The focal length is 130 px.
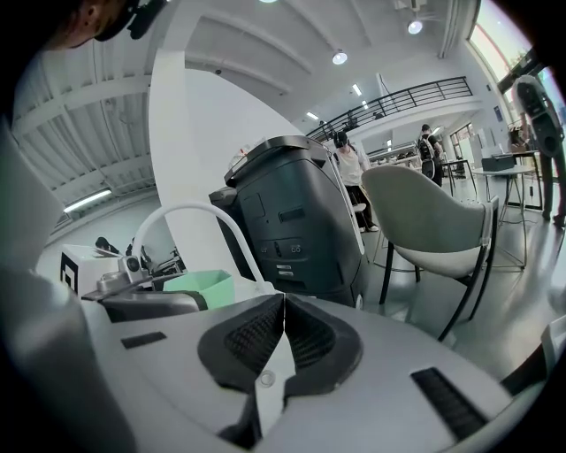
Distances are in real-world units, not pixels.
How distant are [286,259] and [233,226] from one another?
461 millimetres

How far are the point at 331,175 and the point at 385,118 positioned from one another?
4977mm

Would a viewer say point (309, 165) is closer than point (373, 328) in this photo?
No

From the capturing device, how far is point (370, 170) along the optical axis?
32.7 centimetres

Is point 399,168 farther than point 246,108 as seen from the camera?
No

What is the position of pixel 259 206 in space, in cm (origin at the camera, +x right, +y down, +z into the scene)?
(-12.5, -10.4, 65.3)

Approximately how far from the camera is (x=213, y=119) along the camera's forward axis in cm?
136.3

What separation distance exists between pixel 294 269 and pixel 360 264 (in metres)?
0.427

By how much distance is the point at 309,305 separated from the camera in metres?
0.081

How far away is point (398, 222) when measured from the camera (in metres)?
0.336

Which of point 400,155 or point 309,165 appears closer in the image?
point 309,165

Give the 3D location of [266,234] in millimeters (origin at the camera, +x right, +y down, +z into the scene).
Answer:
(-94, 34, 690)

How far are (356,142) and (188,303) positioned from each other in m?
5.397

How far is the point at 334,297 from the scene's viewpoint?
59.0 centimetres

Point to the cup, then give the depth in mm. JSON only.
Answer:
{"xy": [201, 285], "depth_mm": 130}

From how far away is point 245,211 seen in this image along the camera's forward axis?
759 mm

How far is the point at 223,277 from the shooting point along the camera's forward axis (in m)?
0.131

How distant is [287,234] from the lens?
1.992ft
